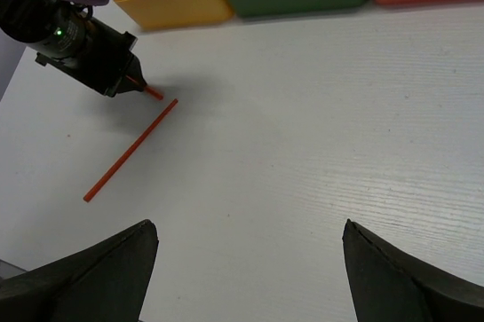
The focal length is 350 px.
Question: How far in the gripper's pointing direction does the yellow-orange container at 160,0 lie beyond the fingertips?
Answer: The forward distance from the fingertips along the gripper's axis to the yellow-orange container is 17 in.

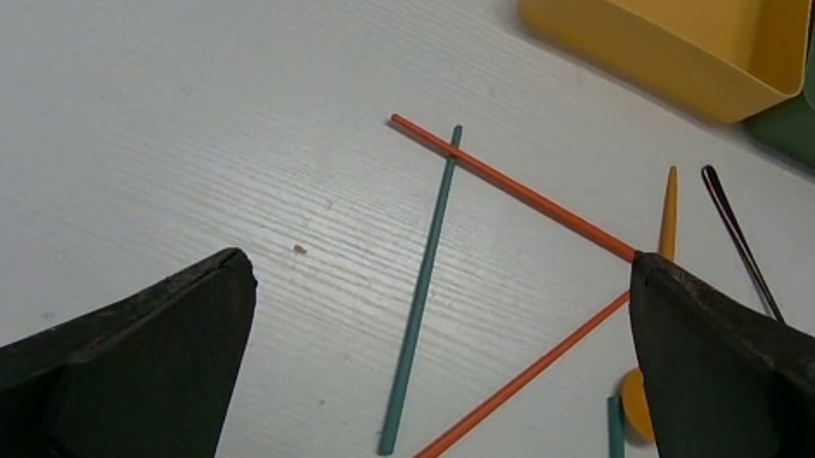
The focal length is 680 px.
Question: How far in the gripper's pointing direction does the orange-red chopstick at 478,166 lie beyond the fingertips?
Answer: The forward distance from the fingertips along the gripper's axis to the orange-red chopstick at 478,166 is 7 in.

